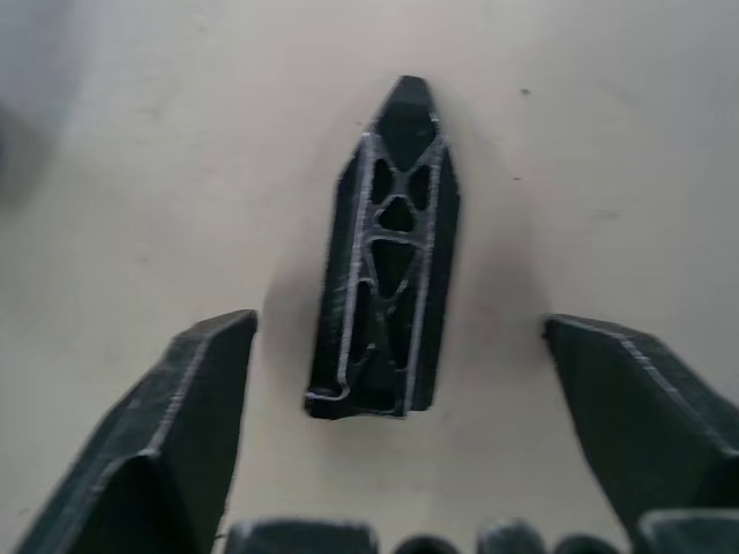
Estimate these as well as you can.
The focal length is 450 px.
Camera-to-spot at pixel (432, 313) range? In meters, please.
around 0.089 m
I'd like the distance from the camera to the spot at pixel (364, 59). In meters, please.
around 0.104 m
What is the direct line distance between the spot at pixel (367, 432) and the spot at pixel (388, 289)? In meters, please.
around 0.040 m
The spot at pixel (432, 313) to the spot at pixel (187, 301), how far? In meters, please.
around 0.062 m
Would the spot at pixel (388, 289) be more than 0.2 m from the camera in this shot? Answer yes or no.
no
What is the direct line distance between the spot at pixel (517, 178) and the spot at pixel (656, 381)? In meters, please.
around 0.052 m
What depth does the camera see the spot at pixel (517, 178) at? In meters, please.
around 0.102 m
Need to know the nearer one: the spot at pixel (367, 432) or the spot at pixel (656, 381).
the spot at pixel (656, 381)
